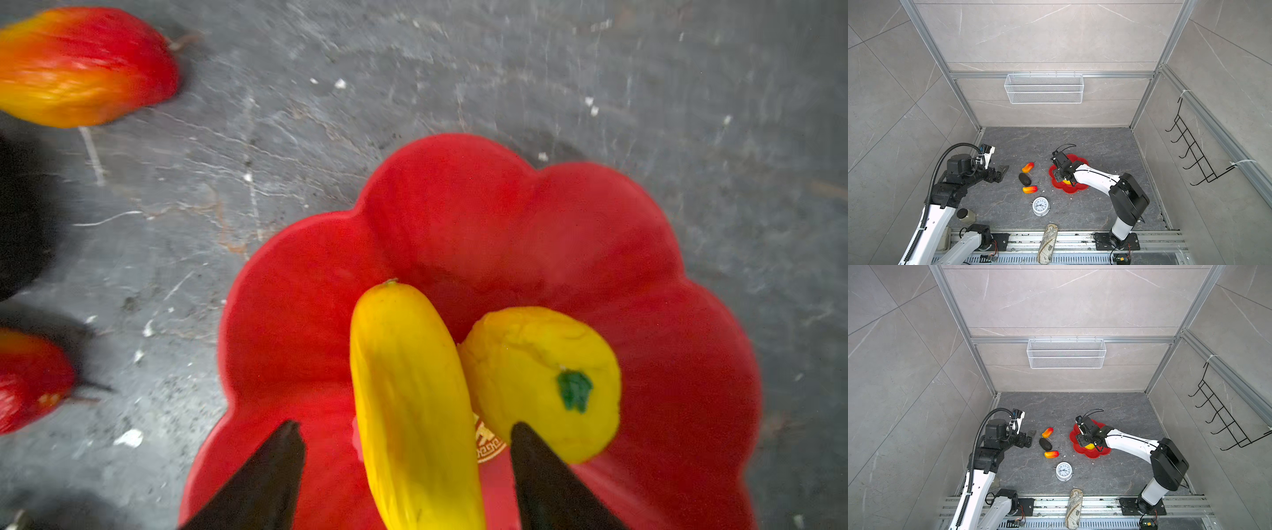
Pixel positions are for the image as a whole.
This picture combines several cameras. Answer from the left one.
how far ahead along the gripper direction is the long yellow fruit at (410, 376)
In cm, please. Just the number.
2.6
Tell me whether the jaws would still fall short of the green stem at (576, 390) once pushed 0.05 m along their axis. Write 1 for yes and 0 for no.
0
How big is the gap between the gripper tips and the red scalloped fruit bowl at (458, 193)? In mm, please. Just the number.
102
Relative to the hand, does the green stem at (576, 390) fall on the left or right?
right
